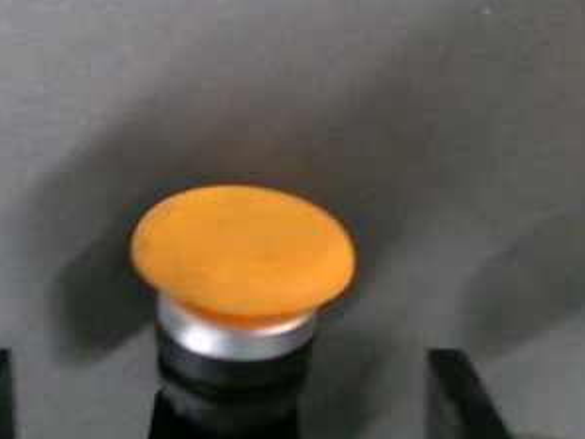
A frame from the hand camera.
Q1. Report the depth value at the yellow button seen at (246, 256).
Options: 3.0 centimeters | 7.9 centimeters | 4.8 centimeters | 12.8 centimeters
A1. 12.8 centimeters

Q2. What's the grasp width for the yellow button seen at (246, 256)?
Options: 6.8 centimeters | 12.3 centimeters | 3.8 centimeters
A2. 3.8 centimeters

